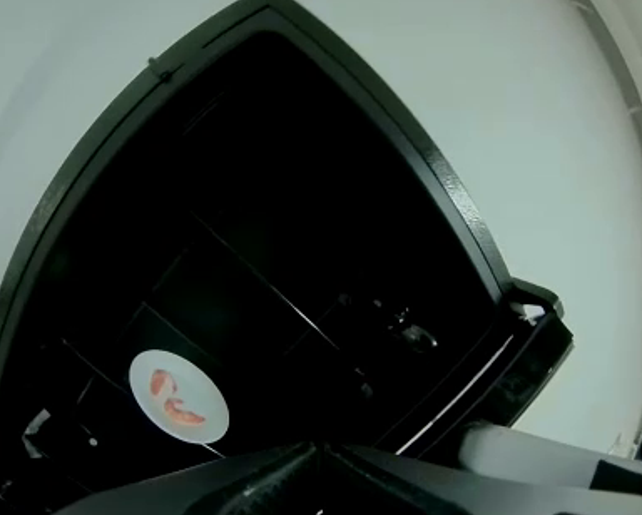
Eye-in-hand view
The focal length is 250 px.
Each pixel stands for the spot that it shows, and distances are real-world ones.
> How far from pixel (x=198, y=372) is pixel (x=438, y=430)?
Around 13.9 inches.
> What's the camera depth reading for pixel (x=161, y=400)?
Around 9.5 inches.
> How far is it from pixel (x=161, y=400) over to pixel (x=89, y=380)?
Around 14.6 inches.
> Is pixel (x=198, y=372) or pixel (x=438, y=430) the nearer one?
Pixel (x=438, y=430).
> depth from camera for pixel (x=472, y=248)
Around 8.2 inches.
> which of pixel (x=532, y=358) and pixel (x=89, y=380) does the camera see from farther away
Pixel (x=89, y=380).
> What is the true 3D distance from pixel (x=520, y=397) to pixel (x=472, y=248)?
Around 5.7 inches.
